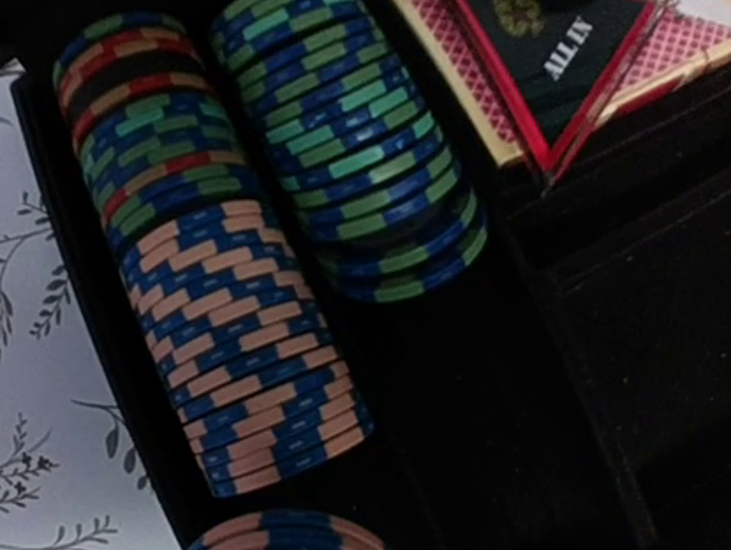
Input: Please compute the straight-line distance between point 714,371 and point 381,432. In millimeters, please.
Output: Around 93 millimeters
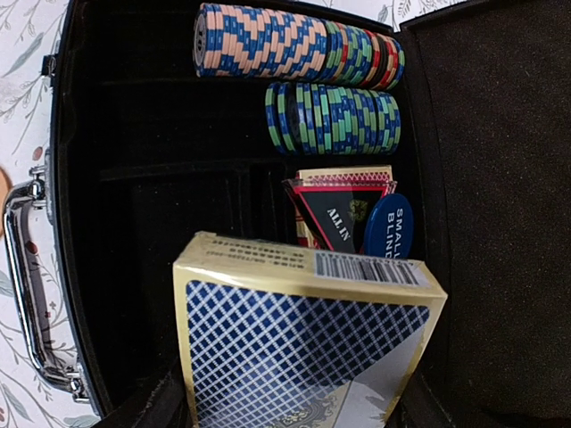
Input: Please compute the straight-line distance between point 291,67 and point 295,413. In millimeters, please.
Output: Around 149 millimeters
